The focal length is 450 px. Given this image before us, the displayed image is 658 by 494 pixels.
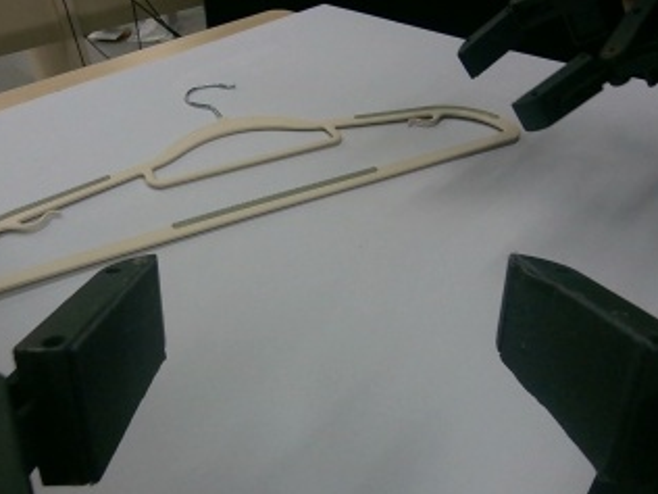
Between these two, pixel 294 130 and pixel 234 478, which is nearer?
pixel 234 478

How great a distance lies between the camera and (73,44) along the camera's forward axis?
143.9cm

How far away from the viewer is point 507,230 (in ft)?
0.97

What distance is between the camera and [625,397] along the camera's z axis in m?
0.07

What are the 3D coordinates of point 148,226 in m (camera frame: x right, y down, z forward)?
(-0.116, -0.013, 0.282)

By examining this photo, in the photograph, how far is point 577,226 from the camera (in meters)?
0.30

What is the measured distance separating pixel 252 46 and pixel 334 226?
0.33 metres

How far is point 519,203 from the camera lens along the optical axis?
31.8 cm

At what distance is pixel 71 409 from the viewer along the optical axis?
0.211 feet

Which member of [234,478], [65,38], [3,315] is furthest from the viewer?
[65,38]

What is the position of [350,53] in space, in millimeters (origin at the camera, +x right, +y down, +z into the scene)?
(24, -218, 511)

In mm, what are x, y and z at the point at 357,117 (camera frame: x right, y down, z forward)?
(24, -112, 397)

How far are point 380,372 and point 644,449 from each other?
0.15m

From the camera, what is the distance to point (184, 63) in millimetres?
476

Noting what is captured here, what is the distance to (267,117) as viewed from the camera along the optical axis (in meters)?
0.39

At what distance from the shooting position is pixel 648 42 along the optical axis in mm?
233

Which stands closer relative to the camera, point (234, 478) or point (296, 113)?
point (234, 478)

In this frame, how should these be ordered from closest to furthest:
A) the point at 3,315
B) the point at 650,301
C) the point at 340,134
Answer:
the point at 3,315, the point at 650,301, the point at 340,134

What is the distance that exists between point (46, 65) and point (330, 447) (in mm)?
1944

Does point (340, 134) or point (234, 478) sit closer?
point (234, 478)

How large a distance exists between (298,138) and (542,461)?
0.913 ft

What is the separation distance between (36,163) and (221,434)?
0.27m

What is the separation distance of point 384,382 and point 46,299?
184 millimetres
